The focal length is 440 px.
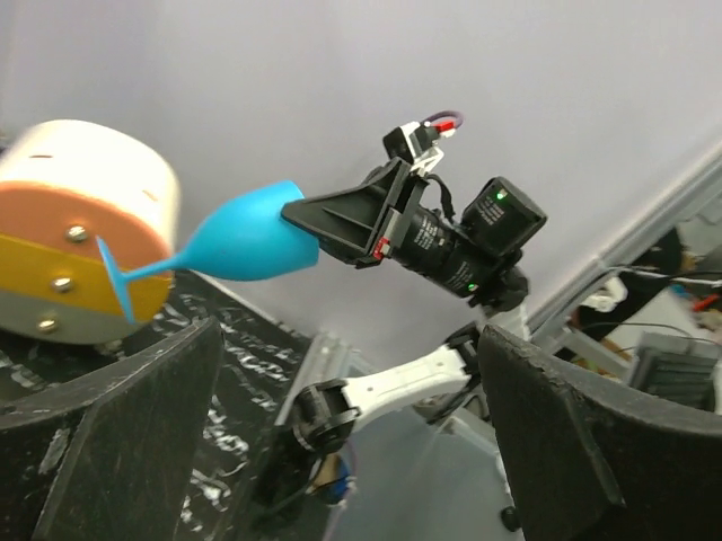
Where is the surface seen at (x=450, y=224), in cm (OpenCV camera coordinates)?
(9.5, -4.7, 43.1)

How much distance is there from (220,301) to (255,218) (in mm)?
487

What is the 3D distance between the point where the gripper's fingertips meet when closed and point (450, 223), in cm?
32.1

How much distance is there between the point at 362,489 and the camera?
0.69m

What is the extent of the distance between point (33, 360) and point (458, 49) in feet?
2.29

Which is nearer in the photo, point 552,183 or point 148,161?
point 148,161

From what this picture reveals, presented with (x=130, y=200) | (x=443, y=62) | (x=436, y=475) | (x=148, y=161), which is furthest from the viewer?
(x=436, y=475)

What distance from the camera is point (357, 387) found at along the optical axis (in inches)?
24.13

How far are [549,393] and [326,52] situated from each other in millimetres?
656

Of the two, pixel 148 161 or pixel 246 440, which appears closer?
pixel 148 161

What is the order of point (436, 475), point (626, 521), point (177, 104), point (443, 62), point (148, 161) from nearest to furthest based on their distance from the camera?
1. point (626, 521)
2. point (148, 161)
3. point (443, 62)
4. point (177, 104)
5. point (436, 475)

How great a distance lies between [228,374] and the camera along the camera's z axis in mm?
709

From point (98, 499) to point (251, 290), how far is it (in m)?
0.80

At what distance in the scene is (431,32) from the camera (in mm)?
602

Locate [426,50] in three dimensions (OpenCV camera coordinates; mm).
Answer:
(104, -313, 615)

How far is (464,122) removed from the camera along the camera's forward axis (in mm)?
657

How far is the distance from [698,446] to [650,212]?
0.75 meters

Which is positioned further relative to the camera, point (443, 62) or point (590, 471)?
point (443, 62)

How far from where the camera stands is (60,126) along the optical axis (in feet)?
1.75

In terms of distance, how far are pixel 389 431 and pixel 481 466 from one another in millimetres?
228

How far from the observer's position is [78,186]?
17.95 inches

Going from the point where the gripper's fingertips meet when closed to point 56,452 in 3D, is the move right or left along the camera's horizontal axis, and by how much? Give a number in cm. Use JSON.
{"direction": "left", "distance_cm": 4.4}

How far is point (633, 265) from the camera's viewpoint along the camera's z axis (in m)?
0.74

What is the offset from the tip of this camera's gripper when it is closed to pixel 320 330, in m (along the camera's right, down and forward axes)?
(-0.064, 0.099, 0.763)

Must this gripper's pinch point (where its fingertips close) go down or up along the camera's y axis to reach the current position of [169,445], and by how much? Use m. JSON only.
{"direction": "down", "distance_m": 0.024}

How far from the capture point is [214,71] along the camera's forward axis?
27.32 inches

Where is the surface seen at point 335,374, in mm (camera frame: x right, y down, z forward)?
(-33, 193, 844)
